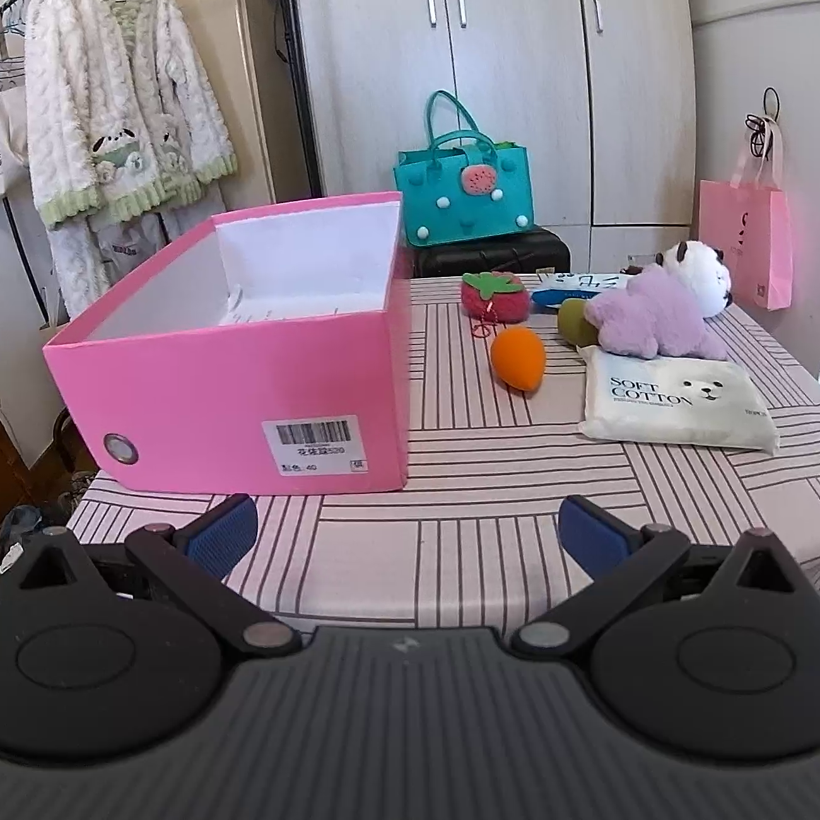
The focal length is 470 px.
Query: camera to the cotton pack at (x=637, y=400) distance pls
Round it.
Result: 0.26 metres
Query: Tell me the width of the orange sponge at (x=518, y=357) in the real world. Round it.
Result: 0.04 metres
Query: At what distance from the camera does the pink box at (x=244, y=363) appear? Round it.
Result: 0.20 metres
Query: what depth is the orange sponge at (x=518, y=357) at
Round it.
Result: 0.30 metres
